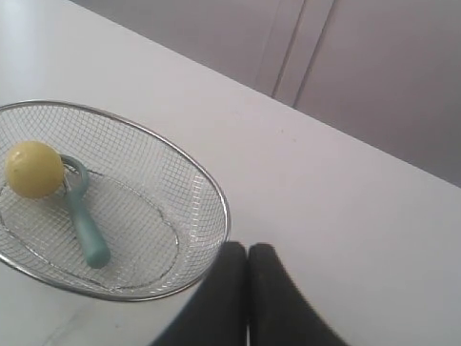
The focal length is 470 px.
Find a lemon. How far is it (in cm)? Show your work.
Position in the image: (33, 166)
Opposite edges: (34, 141), (34, 197)
Apparent size = 197 - 141 = 56 px
Real size: about 5.9 cm
Distance = focal length * real size / apparent size = 470 * 5.9 / 56 = 49.5 cm
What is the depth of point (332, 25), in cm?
113.1
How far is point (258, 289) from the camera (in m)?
0.092
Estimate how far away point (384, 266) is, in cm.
57.5
